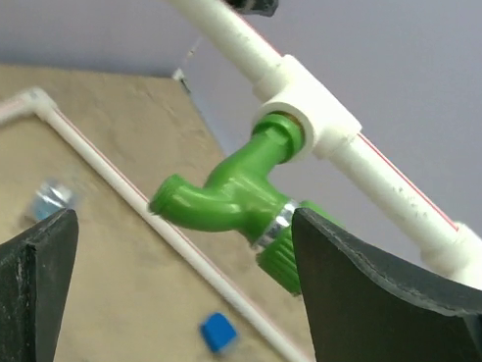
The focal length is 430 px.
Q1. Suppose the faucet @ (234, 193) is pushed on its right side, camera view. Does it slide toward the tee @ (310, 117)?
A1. no

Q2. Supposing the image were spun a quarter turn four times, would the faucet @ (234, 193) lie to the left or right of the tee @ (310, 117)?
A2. left

